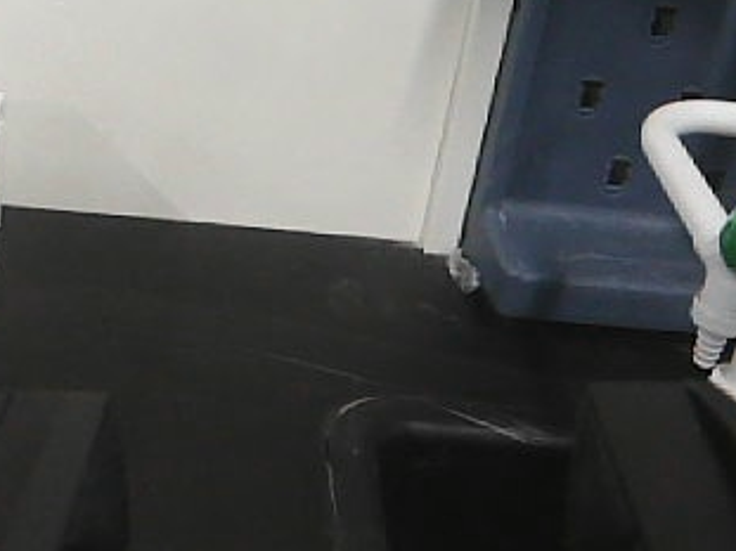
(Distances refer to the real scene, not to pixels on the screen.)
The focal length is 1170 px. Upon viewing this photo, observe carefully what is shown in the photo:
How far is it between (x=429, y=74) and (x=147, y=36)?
0.615 feet

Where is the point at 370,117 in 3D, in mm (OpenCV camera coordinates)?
(2, -107, 787)

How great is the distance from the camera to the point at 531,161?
78.1cm

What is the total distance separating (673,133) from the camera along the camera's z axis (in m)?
0.599

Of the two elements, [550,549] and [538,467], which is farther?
[538,467]

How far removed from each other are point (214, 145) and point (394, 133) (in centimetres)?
12.3

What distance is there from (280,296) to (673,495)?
659 mm

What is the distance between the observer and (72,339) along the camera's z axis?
685mm

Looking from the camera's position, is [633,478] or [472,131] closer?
[633,478]

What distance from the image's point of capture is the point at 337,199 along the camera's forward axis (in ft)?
2.688

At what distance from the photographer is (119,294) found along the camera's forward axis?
73.0 centimetres

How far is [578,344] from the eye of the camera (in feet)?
2.491

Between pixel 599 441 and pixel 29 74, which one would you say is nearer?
pixel 599 441

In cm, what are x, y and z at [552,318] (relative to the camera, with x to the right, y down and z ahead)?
(11.6, 2.7, 74.5)

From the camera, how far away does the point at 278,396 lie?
26.53 inches

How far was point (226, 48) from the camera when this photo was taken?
0.752 metres

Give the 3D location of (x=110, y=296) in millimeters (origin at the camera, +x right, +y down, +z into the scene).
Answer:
(-159, 13, 726)

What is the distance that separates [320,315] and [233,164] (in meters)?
0.131

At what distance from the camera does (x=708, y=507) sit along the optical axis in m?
0.100

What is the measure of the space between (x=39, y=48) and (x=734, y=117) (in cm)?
42.9

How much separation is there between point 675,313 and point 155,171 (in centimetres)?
35.6

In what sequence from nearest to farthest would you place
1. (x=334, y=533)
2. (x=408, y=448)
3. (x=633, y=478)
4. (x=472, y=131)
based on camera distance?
1. (x=633, y=478)
2. (x=334, y=533)
3. (x=408, y=448)
4. (x=472, y=131)

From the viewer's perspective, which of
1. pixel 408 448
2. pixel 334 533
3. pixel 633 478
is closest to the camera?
pixel 633 478
